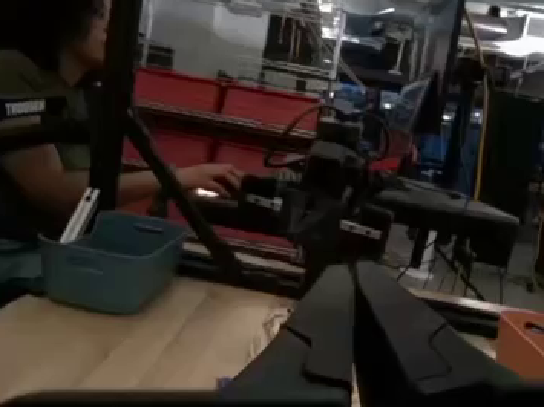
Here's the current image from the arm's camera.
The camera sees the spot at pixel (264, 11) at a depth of 478 cm.
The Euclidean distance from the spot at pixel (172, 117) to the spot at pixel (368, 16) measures 289 cm.
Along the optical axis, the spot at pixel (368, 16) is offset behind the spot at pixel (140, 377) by 426 cm.
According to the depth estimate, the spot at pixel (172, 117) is 264 cm from the camera.
